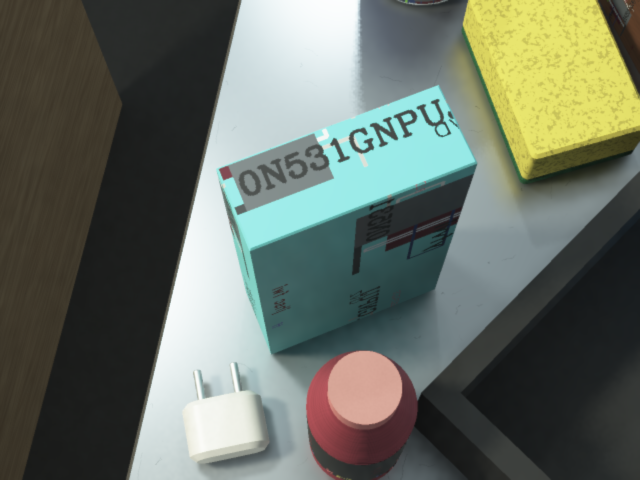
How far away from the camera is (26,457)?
4.533 ft

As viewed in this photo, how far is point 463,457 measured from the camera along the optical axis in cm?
51.5

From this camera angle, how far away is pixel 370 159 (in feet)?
1.365

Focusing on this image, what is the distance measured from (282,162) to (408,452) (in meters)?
0.202

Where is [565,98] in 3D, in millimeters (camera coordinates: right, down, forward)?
(131, -75, 573)

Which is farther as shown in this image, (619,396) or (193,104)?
(193,104)

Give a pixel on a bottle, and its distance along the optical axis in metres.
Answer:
(360, 415), 0.429 metres

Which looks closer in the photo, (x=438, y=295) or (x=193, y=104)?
(x=438, y=295)

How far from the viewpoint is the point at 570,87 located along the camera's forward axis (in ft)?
1.886

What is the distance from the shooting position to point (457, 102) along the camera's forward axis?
2.016 feet

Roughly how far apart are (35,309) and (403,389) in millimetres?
942

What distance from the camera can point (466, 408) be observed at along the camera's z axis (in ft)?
1.580

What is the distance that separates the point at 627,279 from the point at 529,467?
14.9 cm

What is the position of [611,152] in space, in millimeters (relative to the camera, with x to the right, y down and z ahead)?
(160, -48, 589)

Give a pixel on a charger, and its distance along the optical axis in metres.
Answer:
(224, 422), 0.532 metres

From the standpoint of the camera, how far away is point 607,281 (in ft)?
1.889

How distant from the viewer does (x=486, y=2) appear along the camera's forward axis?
0.592 m

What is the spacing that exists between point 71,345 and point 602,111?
1.013 metres

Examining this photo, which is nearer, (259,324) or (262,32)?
(259,324)
